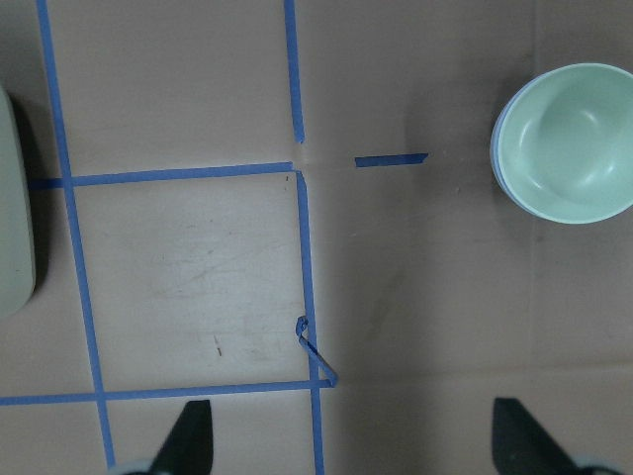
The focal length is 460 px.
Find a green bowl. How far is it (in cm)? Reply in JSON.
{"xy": [561, 147], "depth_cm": 44.8}
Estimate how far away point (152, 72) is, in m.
0.45
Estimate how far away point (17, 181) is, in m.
0.43
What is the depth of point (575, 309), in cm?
48.7
